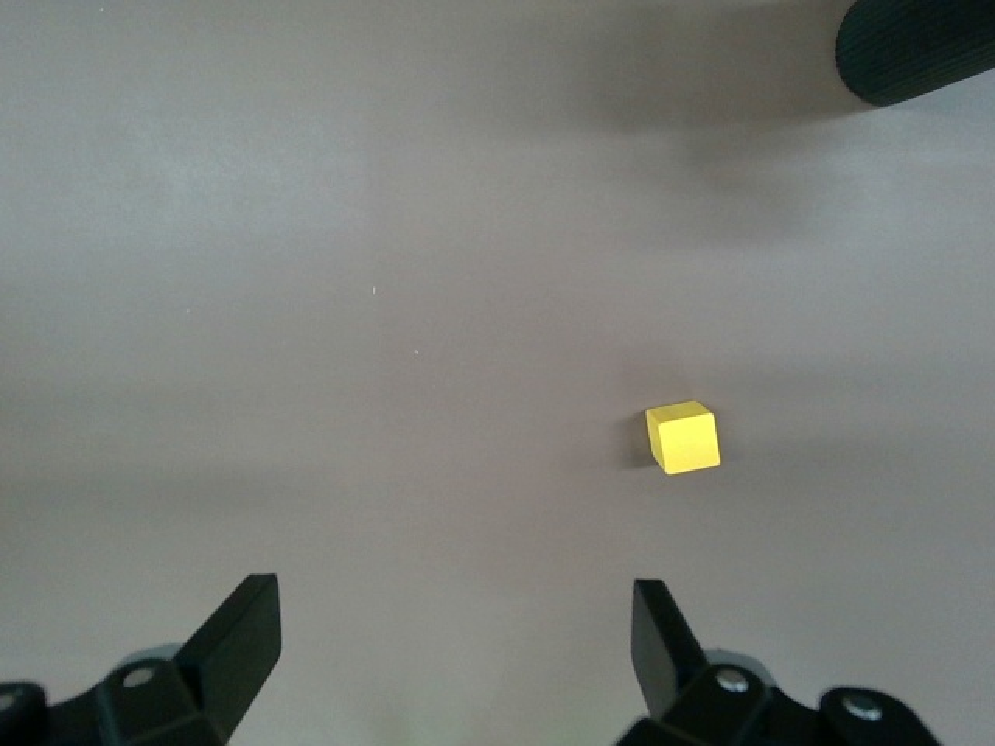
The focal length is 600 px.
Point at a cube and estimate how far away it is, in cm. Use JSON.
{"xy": [684, 435], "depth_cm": 52.8}
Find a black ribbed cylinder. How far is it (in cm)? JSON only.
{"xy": [918, 52], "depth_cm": 41.1}
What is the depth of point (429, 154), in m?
0.52
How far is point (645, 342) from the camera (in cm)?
55.6
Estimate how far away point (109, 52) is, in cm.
50.7
